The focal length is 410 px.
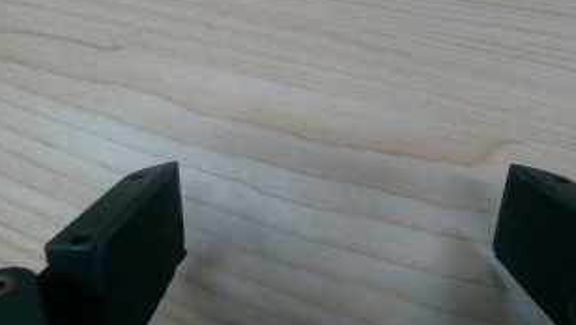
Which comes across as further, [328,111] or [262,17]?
[262,17]

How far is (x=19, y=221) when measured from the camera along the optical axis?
0.116m

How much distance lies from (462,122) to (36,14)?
16.3 cm

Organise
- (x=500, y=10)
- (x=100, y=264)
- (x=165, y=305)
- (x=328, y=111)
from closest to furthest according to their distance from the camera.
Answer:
(x=100, y=264) → (x=165, y=305) → (x=328, y=111) → (x=500, y=10)

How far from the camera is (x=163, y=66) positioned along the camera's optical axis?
0.144 metres

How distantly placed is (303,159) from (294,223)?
0.067 ft

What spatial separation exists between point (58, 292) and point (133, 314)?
0.014m

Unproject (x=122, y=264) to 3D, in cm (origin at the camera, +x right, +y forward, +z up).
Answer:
(-2.7, 6.7, -1.7)

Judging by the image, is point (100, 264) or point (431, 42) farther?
point (431, 42)

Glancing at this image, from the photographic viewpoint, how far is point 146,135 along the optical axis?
12.9cm

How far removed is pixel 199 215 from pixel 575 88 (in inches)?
5.03

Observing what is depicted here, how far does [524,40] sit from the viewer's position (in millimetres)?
144

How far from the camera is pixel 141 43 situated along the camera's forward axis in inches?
5.91

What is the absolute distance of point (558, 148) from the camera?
0.396ft

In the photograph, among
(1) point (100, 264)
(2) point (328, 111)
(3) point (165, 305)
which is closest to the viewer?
(1) point (100, 264)

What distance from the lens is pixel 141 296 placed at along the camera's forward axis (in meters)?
0.074

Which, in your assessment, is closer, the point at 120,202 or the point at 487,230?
the point at 120,202

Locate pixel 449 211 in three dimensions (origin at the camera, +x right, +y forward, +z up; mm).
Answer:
(45, 112, -14)

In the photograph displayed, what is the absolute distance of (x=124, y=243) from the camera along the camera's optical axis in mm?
68

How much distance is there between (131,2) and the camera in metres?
0.162

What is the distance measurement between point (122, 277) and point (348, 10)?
0.417ft

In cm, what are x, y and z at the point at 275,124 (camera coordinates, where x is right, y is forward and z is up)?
(-0.4, 12.9, 1.2)

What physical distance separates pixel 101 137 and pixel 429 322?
109 millimetres
